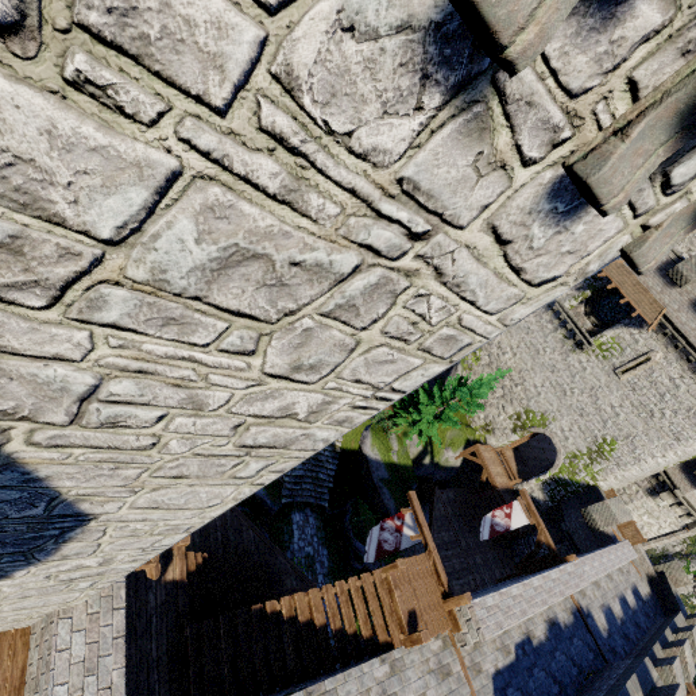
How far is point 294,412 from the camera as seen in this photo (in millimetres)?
3082

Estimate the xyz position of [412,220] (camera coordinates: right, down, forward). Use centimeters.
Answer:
(27, -55, 183)

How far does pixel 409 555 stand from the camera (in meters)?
26.2

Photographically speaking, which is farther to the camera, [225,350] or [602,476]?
[602,476]

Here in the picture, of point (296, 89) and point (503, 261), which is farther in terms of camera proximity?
point (503, 261)

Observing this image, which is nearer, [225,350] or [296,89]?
[296,89]

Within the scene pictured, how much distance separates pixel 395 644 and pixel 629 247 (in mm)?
12407

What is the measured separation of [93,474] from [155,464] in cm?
40

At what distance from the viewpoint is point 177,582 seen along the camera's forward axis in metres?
11.4

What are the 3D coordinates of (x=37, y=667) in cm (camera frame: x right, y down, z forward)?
(-441, 449, 623)

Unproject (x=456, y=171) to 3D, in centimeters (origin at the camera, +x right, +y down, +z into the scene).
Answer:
(42, -70, 168)

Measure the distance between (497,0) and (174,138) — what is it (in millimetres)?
943

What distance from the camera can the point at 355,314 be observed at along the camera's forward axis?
2.30 m

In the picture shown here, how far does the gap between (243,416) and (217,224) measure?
5.41 ft

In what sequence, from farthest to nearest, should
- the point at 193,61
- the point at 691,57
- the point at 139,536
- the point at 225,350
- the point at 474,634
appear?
1. the point at 474,634
2. the point at 139,536
3. the point at 225,350
4. the point at 691,57
5. the point at 193,61

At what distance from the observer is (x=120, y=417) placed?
2.46 meters

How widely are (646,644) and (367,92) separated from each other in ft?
94.4

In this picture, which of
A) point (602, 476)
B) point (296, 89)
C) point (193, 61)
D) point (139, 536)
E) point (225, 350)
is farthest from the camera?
point (602, 476)

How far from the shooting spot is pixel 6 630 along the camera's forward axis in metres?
6.48

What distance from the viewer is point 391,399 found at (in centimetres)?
341

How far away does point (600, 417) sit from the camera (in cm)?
3019

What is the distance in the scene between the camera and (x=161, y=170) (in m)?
1.30

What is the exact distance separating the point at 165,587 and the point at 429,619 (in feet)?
24.1
